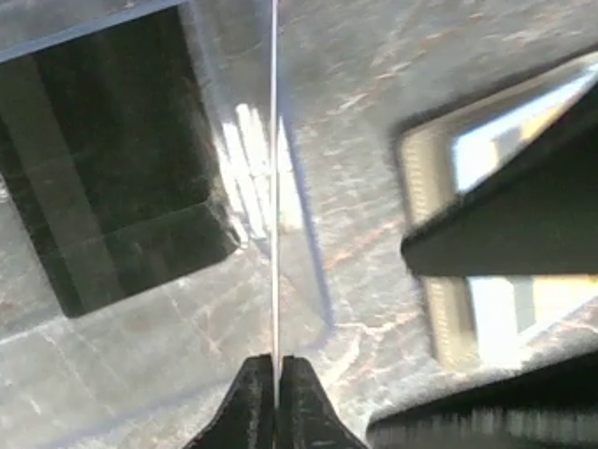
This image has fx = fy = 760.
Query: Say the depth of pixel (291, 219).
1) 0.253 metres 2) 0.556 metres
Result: 1) 0.253 metres
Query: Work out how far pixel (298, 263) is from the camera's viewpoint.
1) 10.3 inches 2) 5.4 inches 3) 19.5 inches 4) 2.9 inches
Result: 1) 10.3 inches
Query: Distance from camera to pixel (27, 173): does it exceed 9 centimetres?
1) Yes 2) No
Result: 1) Yes
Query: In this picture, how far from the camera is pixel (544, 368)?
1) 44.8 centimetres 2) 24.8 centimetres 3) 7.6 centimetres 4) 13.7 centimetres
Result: 4) 13.7 centimetres
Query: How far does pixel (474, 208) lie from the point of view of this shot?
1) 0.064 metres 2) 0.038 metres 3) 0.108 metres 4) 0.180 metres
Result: 4) 0.180 metres
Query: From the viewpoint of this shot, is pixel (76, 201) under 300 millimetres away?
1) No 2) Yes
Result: 2) Yes
